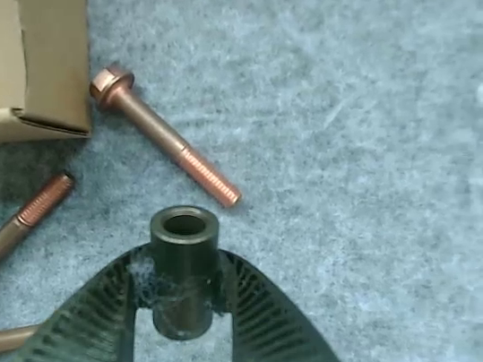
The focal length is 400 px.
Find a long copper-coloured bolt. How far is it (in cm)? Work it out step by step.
Position in the image: (111, 86)
Endpoints: (100, 73), (212, 195)
Apparent size = sqrt((212 - 100)**2 + (195 - 73)**2) = 166 px
Real size ~ 6.5 cm
Distance from the camera = focal length * real size / apparent size = 400 * 6.5 / 166 = 15.7 cm
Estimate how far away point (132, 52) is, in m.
0.171
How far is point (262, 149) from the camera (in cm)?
16.2
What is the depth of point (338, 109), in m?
0.156
